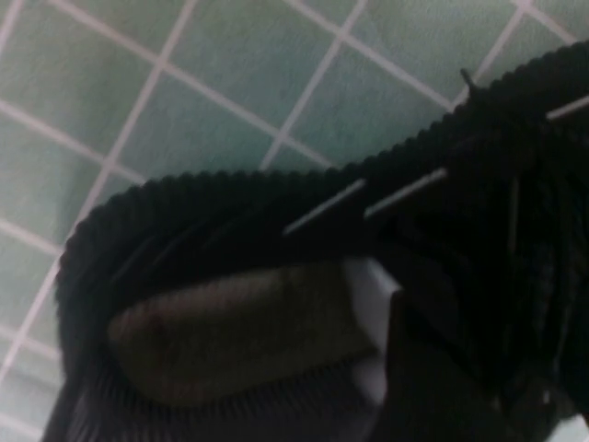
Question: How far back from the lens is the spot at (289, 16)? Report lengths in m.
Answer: That's 0.187 metres.

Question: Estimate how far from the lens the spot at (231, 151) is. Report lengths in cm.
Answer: Close to 20.1 centimetres.

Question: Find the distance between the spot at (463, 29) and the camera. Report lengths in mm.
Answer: 190 millimetres from the camera.

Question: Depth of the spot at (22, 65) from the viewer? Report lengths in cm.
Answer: Its depth is about 19.0 centimetres.

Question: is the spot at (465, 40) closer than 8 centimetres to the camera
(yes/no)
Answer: no

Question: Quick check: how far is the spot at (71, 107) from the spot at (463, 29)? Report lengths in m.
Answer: Around 0.137 metres.

